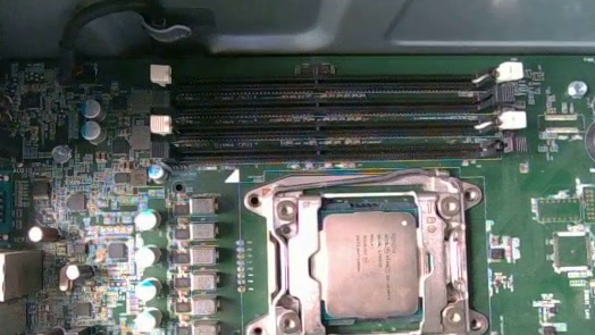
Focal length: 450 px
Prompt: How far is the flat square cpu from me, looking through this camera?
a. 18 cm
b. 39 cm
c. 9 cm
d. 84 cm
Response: a

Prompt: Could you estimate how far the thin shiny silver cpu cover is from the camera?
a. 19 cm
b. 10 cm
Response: a

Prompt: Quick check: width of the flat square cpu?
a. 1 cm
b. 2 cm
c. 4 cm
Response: c

